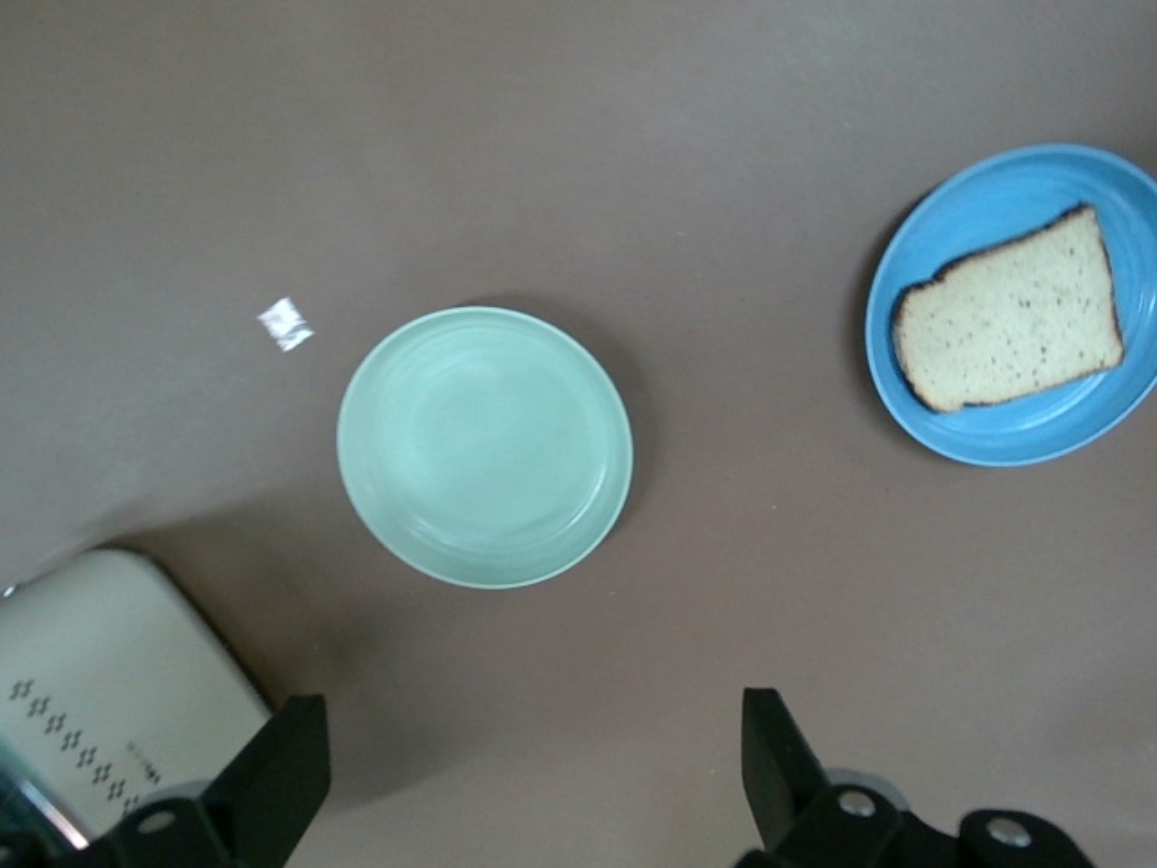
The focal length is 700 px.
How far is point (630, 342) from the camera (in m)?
0.475
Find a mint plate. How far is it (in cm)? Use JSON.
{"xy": [485, 447], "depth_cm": 49.0}
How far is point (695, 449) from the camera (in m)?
0.495
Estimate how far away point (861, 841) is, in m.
0.095
